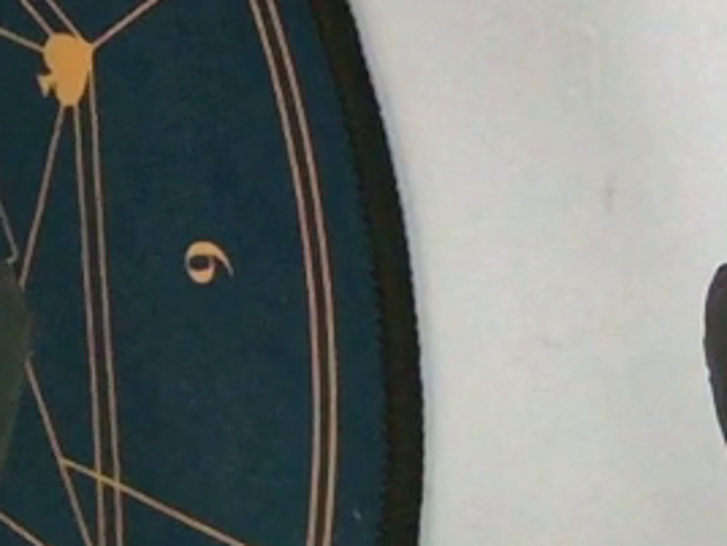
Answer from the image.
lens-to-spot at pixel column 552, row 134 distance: 27.4 centimetres
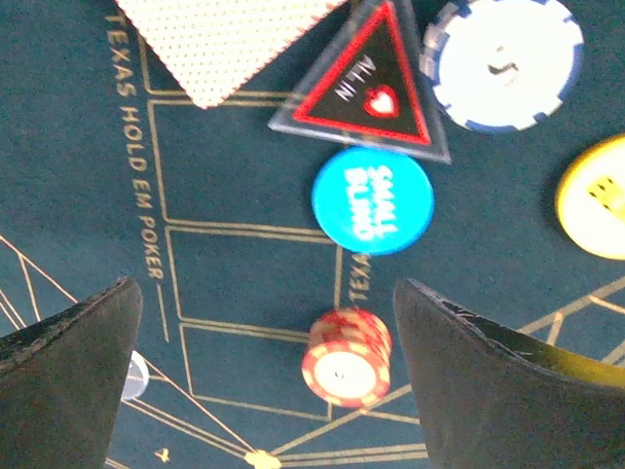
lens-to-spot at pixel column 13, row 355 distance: 7.8 centimetres
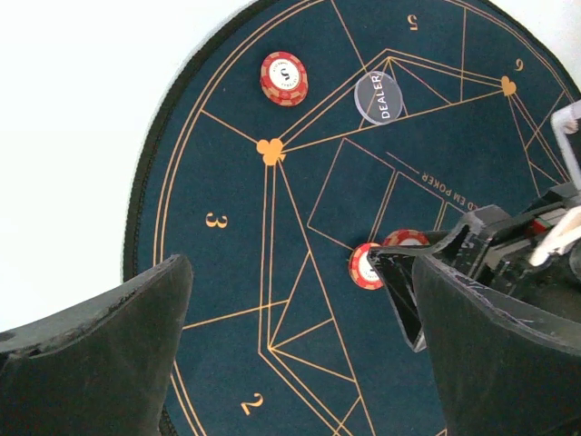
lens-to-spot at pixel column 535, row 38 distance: 45.3 centimetres
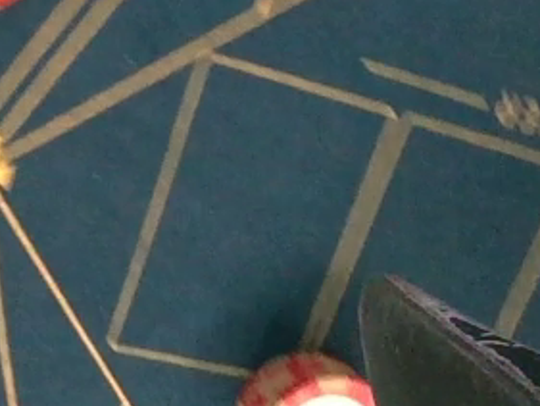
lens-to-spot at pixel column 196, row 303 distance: 24.3 centimetres
